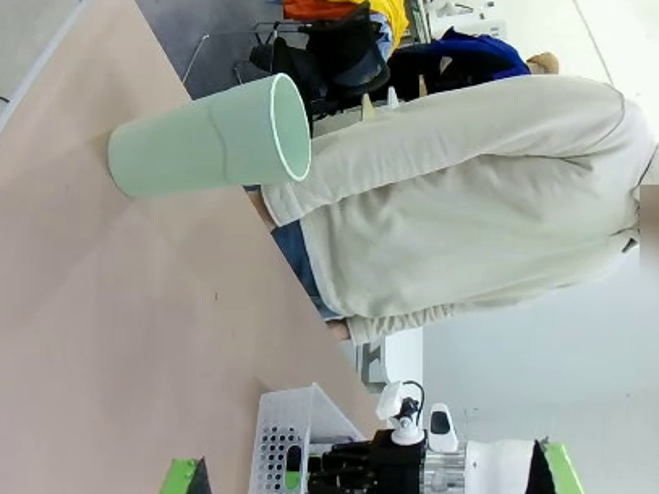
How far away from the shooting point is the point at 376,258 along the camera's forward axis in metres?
0.94

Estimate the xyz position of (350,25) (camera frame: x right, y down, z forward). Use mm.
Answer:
(79, -833, 2100)

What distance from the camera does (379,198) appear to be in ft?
2.96

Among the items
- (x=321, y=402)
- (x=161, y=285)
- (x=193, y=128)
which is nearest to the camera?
(x=193, y=128)

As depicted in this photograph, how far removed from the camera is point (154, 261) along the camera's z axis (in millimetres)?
536

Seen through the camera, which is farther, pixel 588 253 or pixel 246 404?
pixel 588 253

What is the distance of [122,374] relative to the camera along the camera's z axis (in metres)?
0.47

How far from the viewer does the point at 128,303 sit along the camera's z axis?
0.49 meters

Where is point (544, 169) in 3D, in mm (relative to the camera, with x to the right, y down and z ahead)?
(320, -119, 833)

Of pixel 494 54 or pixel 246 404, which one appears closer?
pixel 246 404

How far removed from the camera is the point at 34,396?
14.46 inches

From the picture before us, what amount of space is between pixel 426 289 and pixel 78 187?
0.65 meters

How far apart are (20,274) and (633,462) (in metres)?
3.81

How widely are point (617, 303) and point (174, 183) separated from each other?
9.392ft

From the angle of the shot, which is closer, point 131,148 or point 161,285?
point 131,148

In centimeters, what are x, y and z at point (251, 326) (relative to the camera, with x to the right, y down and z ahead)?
(-9.7, 9.8, 72.1)

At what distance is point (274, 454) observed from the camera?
26.30 inches

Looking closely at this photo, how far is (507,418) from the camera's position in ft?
12.06

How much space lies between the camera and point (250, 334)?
712 mm

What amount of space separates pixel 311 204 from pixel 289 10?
183.5 cm

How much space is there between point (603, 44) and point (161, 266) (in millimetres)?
4463

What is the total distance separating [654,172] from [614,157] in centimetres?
8.5

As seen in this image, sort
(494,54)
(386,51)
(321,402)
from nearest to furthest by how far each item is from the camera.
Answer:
1. (321,402)
2. (386,51)
3. (494,54)
